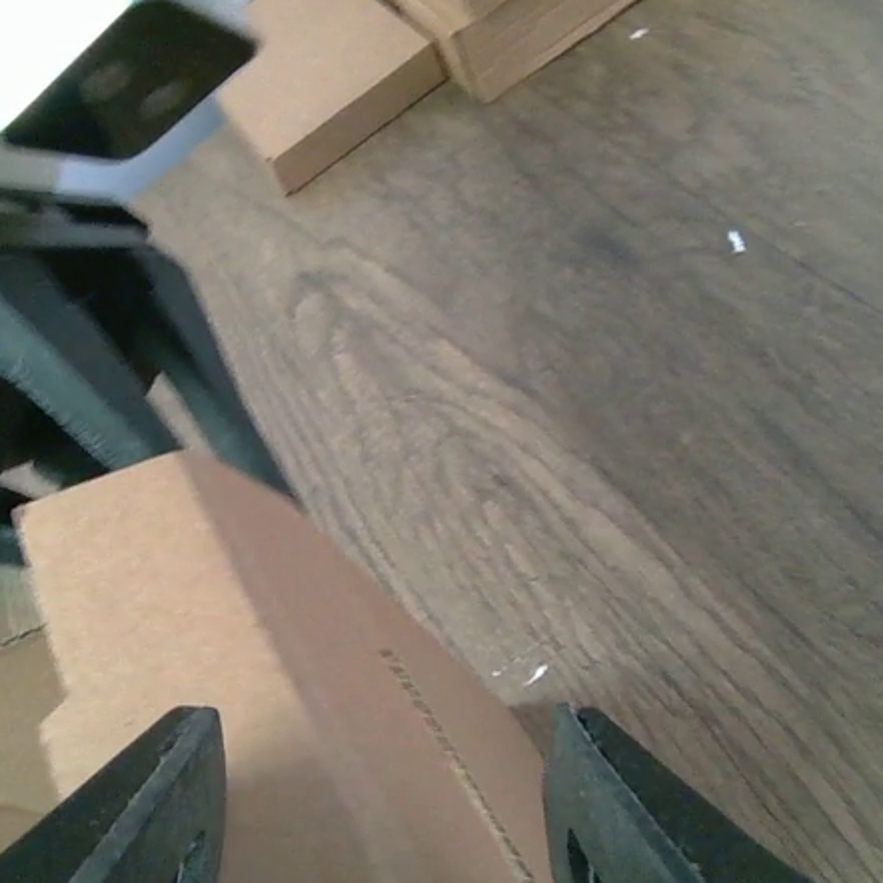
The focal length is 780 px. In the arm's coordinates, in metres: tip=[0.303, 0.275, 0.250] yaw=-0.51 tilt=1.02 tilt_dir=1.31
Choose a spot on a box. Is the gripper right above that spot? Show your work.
Box: pixel (386, 814)
Spot straight below the gripper: (415, 766)
Offset right in the image ~ -0.002 m
Offset up in the image ~ -0.006 m
Image right, in the arm's axes = (cos(yaw), sin(yaw)) = (cos(-0.51), sin(-0.51)) = (0.873, -0.488)
Image up, in the arm's axes = (-sin(yaw), cos(yaw)) = (0.488, 0.873)
Move = offset right * image right + offset up * image up = -0.002 * (0.873, -0.488) + (-0.006) * (0.488, 0.873) = (-0.005, -0.004) m
Target = tip + move = (0.303, 0.275) + (-0.005, -0.004) = (0.298, 0.271) m
Distance to move = sqrt((-0.005)**2 + (-0.004)**2) = 0.006 m
Lined up (within 0.02 m)? 0.006 < 0.02, so yes
